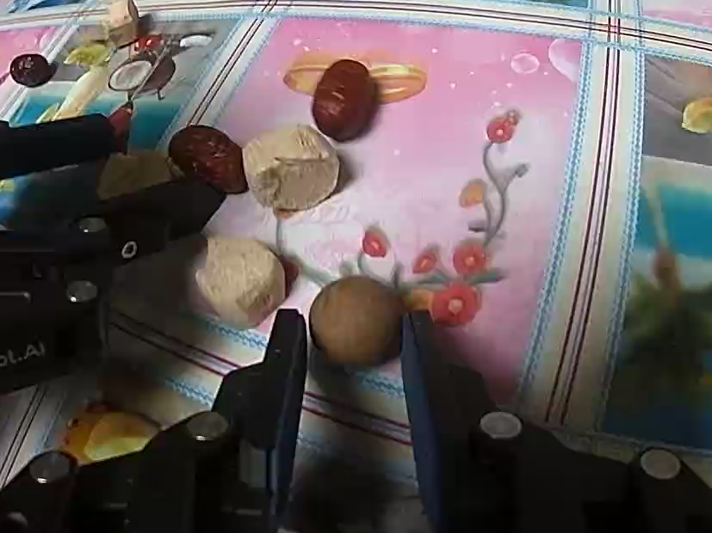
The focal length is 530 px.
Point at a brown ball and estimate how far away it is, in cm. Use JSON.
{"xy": [356, 315], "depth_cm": 11.7}
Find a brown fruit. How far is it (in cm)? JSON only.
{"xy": [346, 94], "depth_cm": 16.3}
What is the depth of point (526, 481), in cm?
6.5
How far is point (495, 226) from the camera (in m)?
0.14
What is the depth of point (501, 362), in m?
0.12
